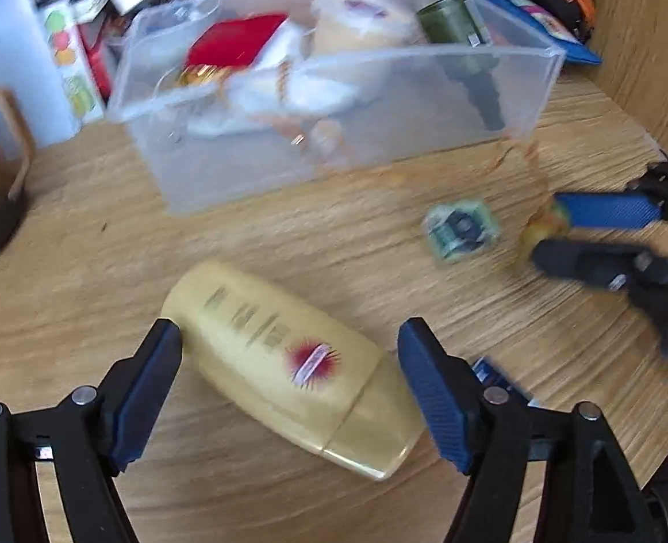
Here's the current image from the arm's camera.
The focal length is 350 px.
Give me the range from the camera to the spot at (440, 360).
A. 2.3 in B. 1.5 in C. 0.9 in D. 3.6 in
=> D
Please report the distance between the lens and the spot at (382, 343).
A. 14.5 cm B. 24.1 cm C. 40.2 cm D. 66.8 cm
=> A
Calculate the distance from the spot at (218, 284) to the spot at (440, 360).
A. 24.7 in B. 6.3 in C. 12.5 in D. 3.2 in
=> D
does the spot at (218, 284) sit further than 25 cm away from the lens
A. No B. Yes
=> A
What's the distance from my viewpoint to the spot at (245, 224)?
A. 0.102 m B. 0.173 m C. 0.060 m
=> B
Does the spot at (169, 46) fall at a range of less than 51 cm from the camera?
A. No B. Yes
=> B
